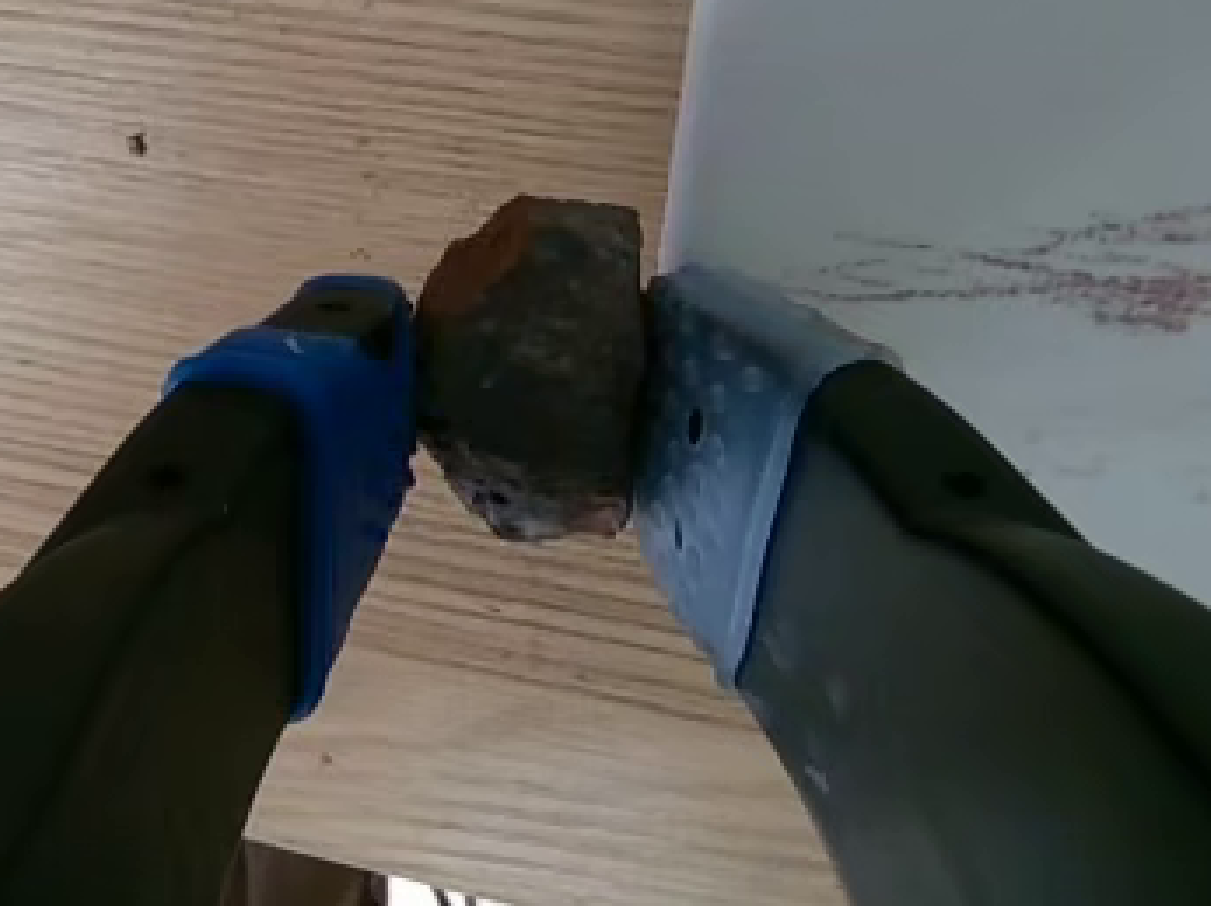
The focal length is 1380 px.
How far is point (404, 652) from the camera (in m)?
0.156
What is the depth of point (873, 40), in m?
0.099
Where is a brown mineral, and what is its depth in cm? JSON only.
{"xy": [537, 337], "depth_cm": 12.4}
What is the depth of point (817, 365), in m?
0.106
